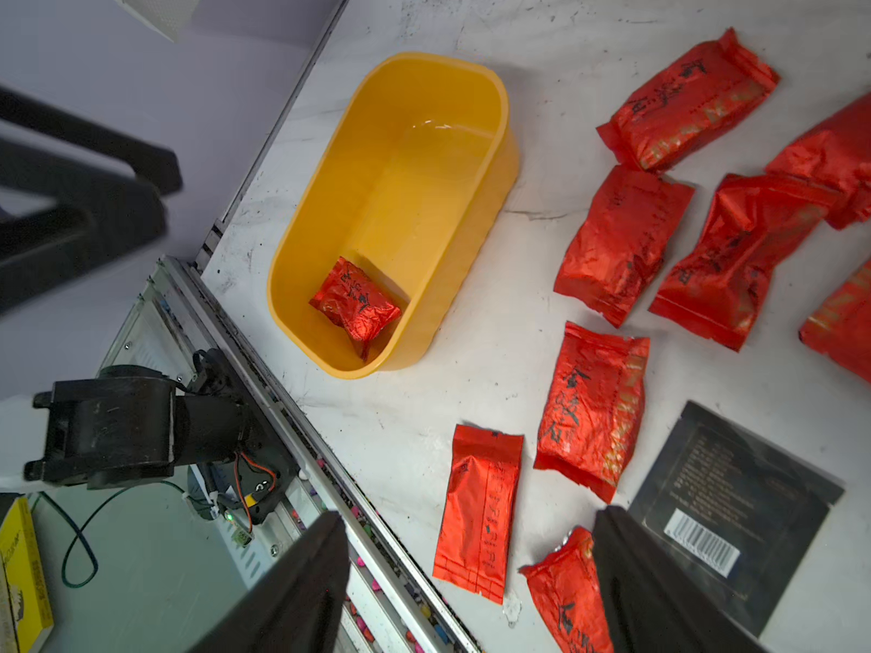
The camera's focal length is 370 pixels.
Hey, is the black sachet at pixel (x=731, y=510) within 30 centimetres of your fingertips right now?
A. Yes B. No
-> A
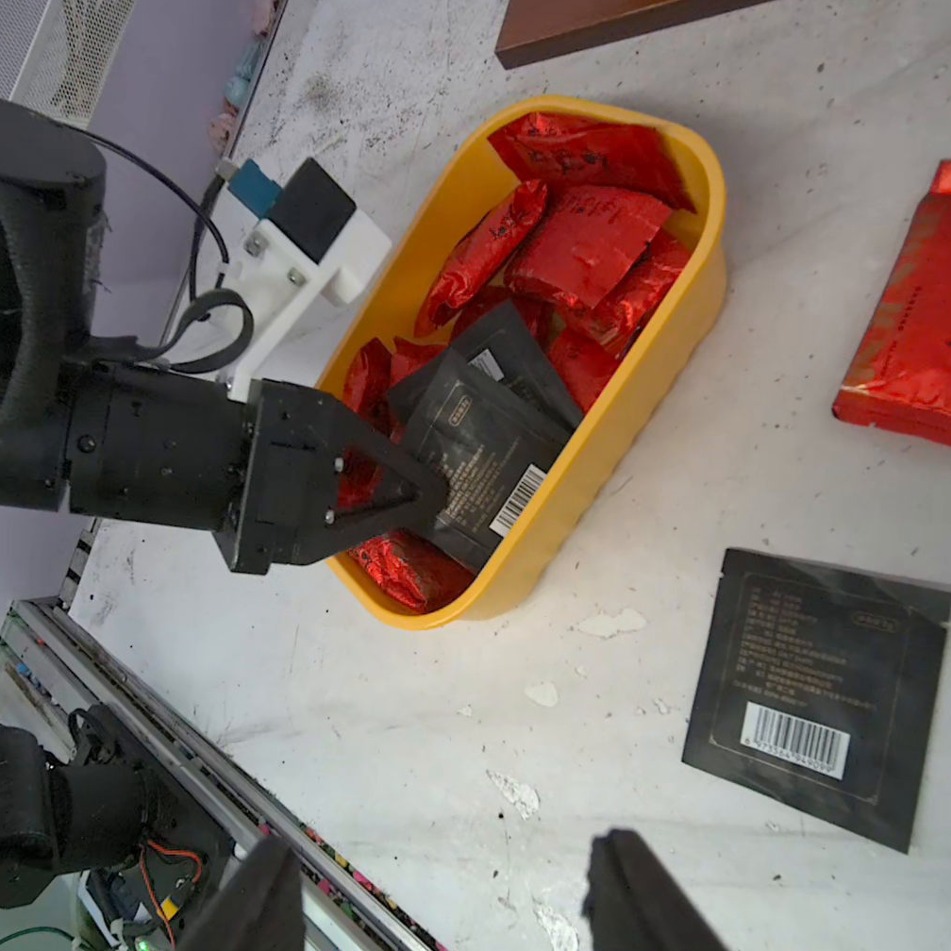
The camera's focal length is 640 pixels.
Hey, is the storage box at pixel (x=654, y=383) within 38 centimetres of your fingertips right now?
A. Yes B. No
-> A
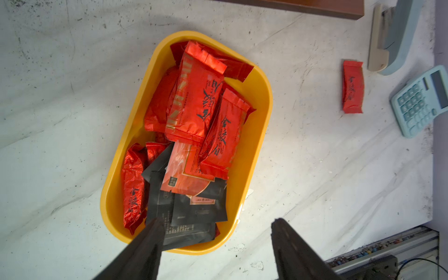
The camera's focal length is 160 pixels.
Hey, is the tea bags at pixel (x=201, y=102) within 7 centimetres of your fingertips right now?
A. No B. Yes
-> A
